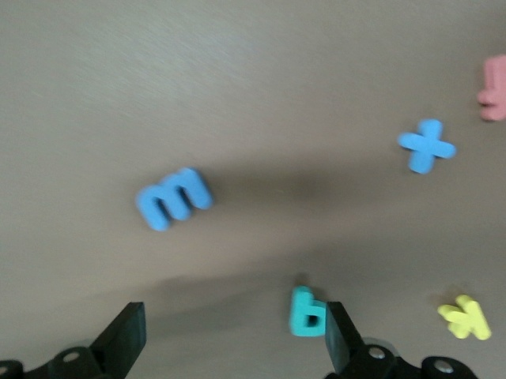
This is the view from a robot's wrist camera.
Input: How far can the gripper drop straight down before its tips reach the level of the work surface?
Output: 0.025 metres
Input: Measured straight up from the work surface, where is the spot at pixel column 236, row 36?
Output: 0.000 metres
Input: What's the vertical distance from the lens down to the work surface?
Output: 0.172 metres
